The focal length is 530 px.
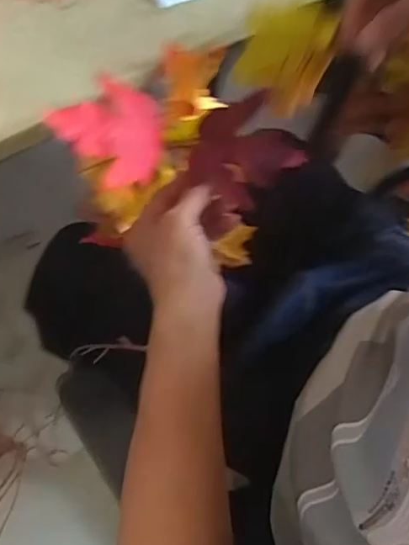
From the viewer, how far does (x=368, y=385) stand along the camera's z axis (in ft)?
1.204

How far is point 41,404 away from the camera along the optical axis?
96.2cm

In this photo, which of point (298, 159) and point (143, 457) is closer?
point (143, 457)

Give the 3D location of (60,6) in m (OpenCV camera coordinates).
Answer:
(-0.124, -0.228, 0.440)

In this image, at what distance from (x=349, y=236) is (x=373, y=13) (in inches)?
11.60

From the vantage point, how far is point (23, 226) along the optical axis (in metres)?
1.133

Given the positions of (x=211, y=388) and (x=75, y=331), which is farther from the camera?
(x=75, y=331)

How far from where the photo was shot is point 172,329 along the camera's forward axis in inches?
14.38

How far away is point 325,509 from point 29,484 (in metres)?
0.794

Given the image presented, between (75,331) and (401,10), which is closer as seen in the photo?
(401,10)

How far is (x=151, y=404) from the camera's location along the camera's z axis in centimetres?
35.7

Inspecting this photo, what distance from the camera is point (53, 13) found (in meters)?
0.435

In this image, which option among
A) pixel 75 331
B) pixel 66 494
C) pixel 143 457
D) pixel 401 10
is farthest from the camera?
pixel 66 494

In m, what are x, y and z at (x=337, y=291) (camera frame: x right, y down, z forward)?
(0.136, 0.019, 0.550)

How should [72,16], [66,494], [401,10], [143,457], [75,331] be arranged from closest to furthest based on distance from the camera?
[143,457], [401,10], [72,16], [75,331], [66,494]

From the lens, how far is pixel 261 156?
42.7cm

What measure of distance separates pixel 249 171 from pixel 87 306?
30.2 centimetres

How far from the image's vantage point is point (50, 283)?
2.074ft

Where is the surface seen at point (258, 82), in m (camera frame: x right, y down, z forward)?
(0.043, -0.151, 0.422)

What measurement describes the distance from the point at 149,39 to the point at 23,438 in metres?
0.798

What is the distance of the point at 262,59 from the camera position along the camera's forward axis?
424mm

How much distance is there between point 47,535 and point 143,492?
72.3 centimetres

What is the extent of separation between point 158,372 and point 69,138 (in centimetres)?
17.4
